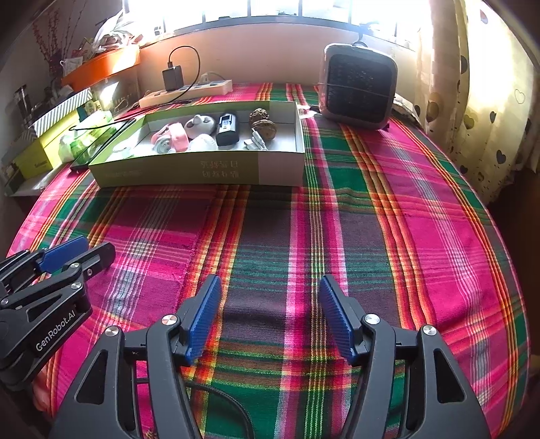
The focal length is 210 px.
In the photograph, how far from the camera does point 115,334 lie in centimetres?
5.7

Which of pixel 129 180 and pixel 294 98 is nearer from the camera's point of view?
pixel 129 180

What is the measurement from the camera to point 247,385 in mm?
86

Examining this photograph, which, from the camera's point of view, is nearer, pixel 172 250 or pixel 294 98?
pixel 172 250

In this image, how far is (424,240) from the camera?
14.4 centimetres

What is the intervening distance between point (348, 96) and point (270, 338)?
0.310 meters

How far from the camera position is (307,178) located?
19.1 centimetres

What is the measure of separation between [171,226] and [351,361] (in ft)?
0.506

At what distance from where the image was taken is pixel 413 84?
398 millimetres

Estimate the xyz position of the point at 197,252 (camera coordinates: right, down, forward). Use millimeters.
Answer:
(-51, 18, 141)

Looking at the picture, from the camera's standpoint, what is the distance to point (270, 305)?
0.117 meters

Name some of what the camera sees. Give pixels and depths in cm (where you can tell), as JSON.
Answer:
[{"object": "curtain", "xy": [473, 84]}, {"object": "small grey heater", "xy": [358, 88], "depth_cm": 22.9}, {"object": "shallow green-and-white cardboard box", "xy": [189, 172], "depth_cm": 17.5}]

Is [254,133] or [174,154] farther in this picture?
[254,133]

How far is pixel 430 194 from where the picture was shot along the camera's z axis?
7.19 inches

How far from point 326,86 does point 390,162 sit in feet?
0.472

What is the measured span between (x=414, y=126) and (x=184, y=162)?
1.501 feet

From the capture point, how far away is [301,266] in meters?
0.134

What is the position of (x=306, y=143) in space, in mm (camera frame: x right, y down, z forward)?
(47, -102, 238)
